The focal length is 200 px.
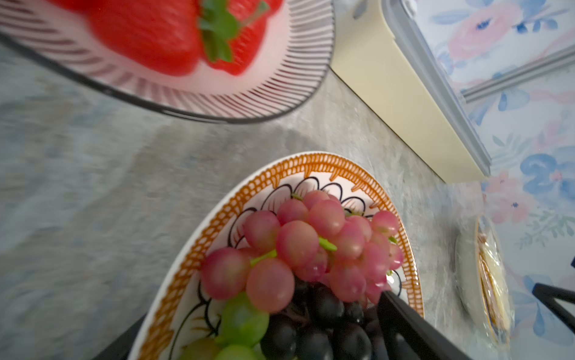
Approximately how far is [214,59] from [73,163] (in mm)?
75

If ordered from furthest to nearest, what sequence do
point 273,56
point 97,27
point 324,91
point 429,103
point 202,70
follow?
point 429,103 → point 324,91 → point 273,56 → point 202,70 → point 97,27

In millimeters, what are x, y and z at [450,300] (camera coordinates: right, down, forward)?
(247, 170, 311)

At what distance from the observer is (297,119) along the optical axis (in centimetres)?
16.4

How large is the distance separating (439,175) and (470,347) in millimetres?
268

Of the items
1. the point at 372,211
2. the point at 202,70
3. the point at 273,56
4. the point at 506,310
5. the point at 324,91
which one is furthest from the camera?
the point at 506,310

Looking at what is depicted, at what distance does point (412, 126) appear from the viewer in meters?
0.259

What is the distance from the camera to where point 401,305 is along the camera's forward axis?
0.269 feet

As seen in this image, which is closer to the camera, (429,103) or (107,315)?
(107,315)

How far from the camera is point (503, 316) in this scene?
32.9 cm

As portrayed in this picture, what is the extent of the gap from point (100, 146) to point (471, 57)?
0.798 m

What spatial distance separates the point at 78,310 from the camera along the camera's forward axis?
2.90 inches

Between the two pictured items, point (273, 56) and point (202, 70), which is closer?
point (202, 70)

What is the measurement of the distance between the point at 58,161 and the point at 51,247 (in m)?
0.031

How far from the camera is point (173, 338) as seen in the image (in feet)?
0.228

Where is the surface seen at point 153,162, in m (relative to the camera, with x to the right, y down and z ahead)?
(-0.065, -0.008, 0.097)

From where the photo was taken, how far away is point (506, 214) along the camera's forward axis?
0.592m

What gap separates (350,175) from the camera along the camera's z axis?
0.455 ft

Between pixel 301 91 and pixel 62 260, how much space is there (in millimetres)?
128

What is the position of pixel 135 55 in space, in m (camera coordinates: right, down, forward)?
(-0.061, -0.047, 0.081)

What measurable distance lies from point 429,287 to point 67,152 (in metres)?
0.361

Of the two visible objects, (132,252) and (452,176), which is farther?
(452,176)

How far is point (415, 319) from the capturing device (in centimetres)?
7.4
